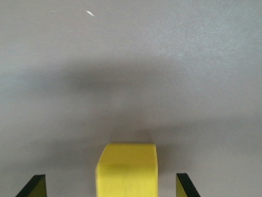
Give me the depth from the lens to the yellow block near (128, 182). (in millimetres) 176 mm
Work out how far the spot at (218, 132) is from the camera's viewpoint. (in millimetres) 218 mm
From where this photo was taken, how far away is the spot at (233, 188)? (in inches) 8.9 in
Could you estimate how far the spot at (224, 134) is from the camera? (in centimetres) 21.8 cm
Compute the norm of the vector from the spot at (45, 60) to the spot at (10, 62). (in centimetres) 3.8 cm
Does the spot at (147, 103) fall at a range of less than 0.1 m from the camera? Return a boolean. False
